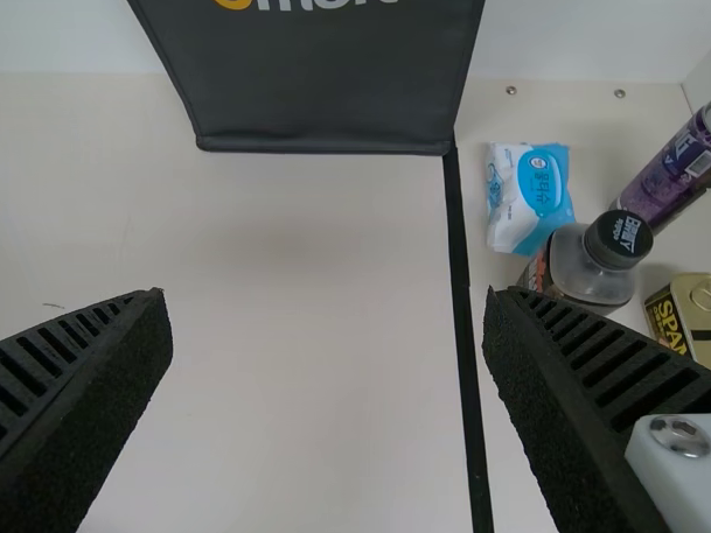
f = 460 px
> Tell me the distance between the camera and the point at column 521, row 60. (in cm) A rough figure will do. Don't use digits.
fifty-nine centimetres
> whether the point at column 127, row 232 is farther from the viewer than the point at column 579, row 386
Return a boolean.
true
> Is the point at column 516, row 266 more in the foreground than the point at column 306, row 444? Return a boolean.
false
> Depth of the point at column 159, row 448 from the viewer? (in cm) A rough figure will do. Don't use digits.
forty centimetres
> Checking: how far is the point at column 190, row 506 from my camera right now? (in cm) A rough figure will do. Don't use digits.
thirty-eight centimetres
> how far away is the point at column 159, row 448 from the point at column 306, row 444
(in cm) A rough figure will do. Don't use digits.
thirteen centimetres
